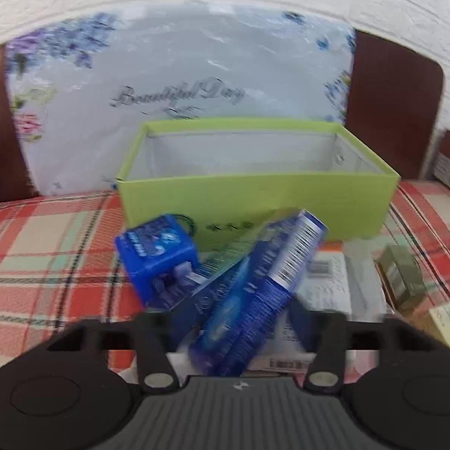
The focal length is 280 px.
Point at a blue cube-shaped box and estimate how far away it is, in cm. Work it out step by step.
Position in the image: (156, 250)
Edge pixels: (126, 273), (193, 239)
Apparent size = √((193 - 126)² + (273 - 239)²) = 75 px
Actual size ≈ 5.9 cm
Depth = focal length · actual size / apparent size = 280 · 5.9 / 75 = 22.0 cm
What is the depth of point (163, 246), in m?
0.213
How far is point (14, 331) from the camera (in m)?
0.185
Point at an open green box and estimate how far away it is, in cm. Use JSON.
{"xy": [254, 190], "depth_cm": 24.3}
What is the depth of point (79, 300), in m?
0.226
